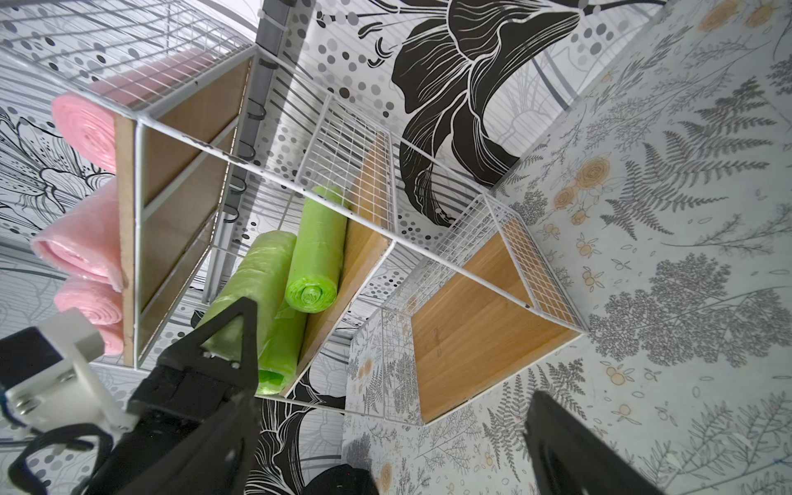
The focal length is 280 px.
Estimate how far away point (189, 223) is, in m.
0.295
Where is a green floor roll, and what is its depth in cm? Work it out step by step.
Location: (312, 287)
Opposite edges: (294, 253), (342, 262)
Span in the image = √((342 - 294)² + (262 - 253)²) = 49 px
Actual span ≈ 4.5 cm
Depth = focal length · actual span / span in the image = 280 · 4.5 / 49 = 25.7 cm
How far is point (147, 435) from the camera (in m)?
0.173
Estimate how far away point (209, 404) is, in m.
0.180
